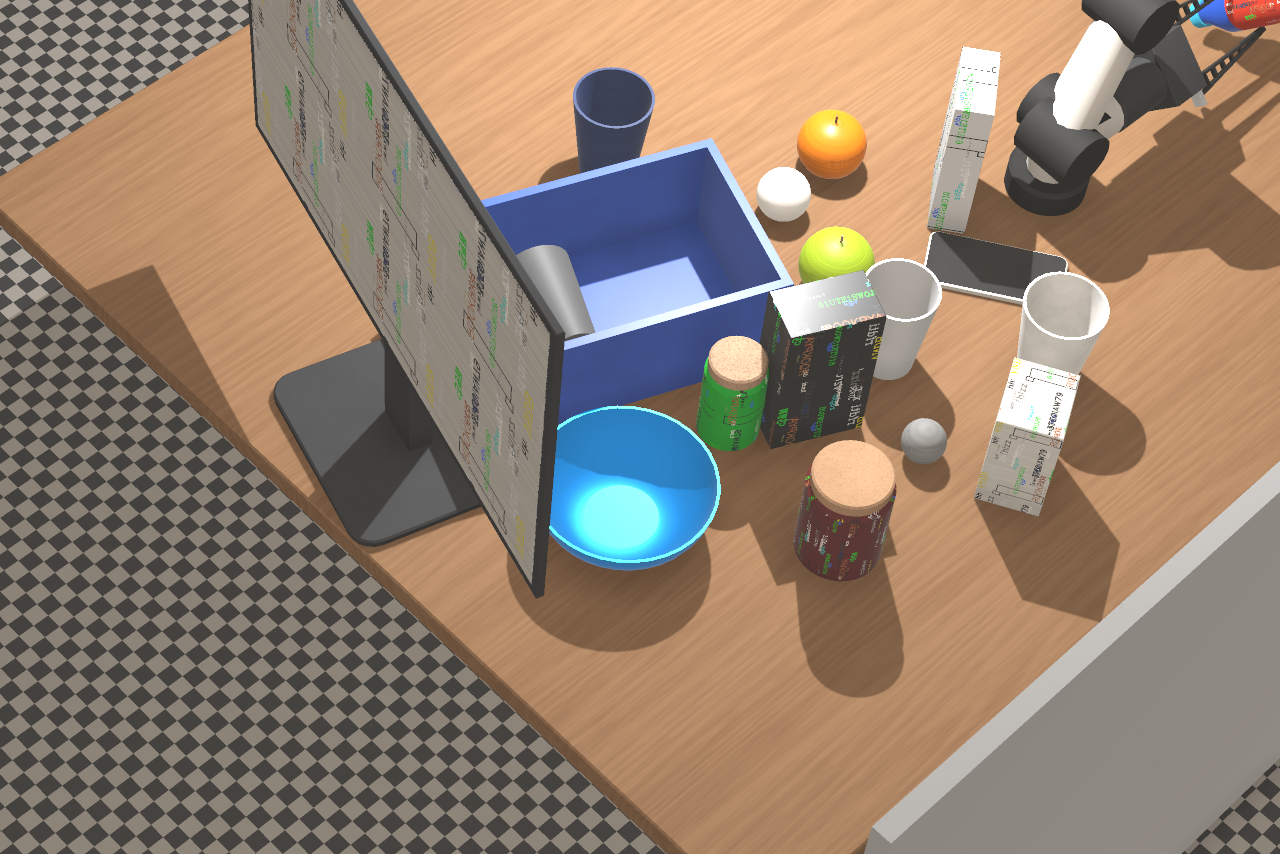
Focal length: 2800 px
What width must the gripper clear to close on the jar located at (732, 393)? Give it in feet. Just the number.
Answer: 0.2
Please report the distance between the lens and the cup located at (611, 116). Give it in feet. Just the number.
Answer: 9.6
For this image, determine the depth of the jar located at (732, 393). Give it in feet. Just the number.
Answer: 8.7
